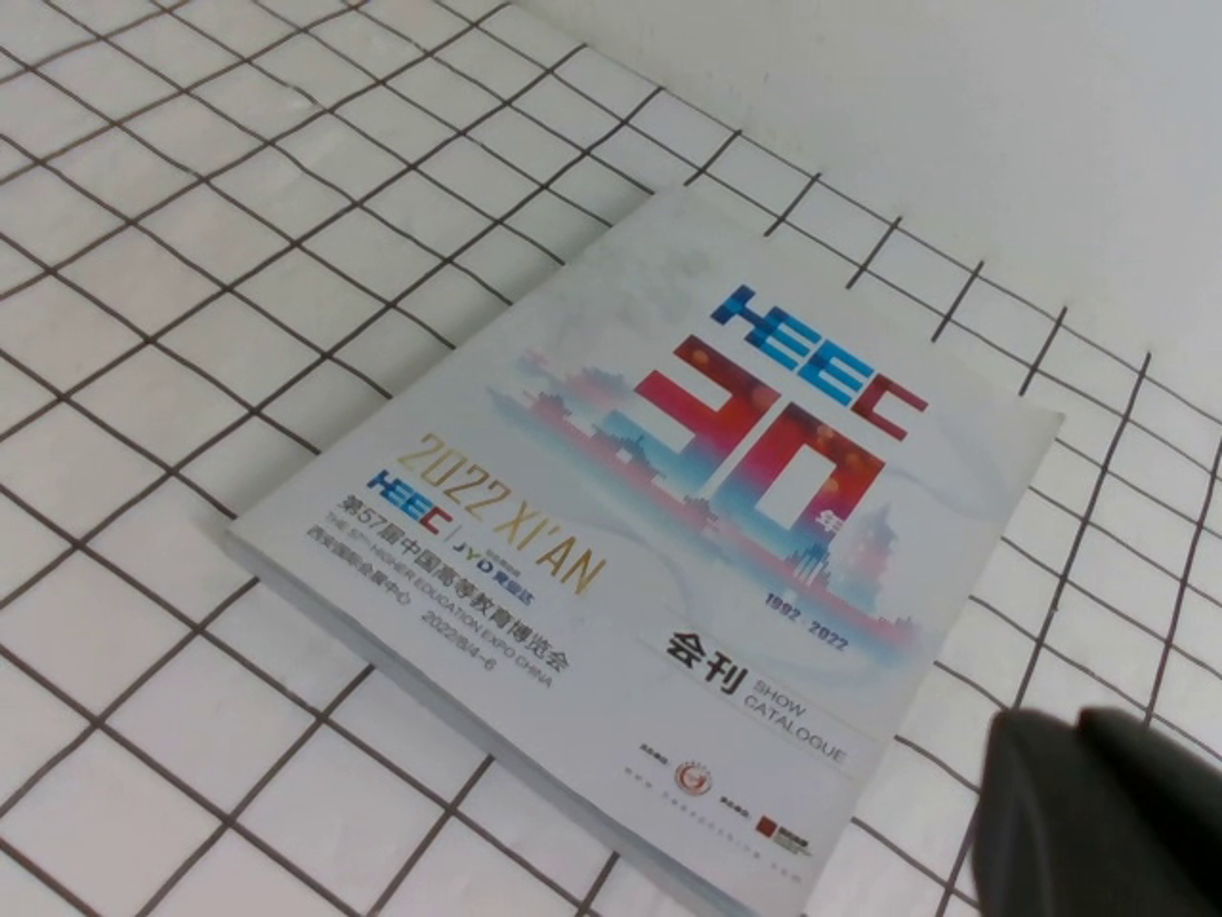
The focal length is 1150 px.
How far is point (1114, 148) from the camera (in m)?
0.546
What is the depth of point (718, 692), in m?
0.396
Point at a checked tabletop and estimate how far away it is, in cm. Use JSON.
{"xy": [153, 631], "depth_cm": 36.5}
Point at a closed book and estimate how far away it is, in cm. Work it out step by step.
Pixel: (650, 554)
Endpoints: (413, 388), (918, 686)
Apparent span = √((918 − 413)² + (686 − 388)²) = 586 px
Physical span ≈ 21.7 cm
Distance = focal length × physical span / apparent span = 1150 × 21.7 / 586 = 42.6 cm
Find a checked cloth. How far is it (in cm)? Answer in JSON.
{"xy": [153, 287], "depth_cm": 44.9}
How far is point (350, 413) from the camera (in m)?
0.439
